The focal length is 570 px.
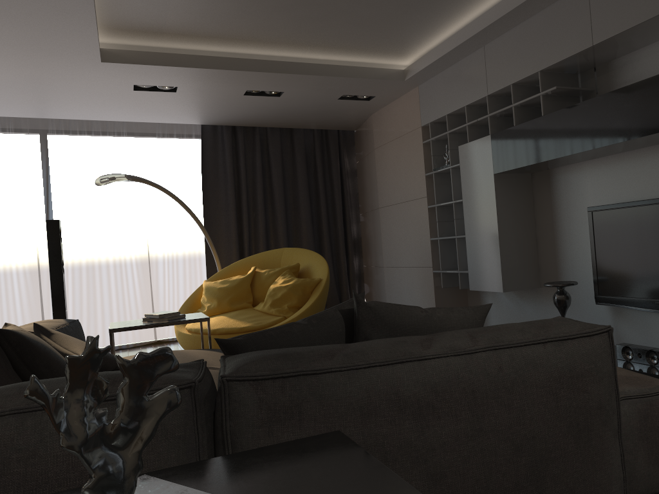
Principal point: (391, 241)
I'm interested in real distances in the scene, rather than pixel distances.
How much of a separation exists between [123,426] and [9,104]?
18.3ft

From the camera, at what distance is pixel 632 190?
3.82 metres

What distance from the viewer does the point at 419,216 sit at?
576 centimetres

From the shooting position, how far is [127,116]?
592cm

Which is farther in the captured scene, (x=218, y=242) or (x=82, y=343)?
(x=218, y=242)

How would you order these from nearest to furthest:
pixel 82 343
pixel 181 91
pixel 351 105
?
pixel 82 343
pixel 181 91
pixel 351 105

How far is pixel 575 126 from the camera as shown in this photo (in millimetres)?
3732

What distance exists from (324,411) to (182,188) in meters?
6.08

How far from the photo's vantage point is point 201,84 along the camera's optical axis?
503 cm

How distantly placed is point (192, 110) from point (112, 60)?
1556mm

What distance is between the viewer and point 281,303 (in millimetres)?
4902

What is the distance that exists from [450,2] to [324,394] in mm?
3585

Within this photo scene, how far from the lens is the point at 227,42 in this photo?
15.1 feet

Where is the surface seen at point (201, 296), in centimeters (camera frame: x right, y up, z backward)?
(-184, -54, -549)

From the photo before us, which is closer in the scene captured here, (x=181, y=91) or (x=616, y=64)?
(x=616, y=64)

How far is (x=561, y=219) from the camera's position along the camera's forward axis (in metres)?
4.45

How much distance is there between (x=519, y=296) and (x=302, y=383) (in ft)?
12.8

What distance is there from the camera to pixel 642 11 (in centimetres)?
320

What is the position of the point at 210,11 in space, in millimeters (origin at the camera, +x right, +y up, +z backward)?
(-1281, 1621, -3998)

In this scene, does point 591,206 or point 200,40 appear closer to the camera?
point 591,206

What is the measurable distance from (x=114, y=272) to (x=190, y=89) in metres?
2.56

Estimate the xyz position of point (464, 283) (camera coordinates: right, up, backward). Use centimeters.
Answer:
(66, -39, -517)

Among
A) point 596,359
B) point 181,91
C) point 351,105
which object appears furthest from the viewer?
point 351,105
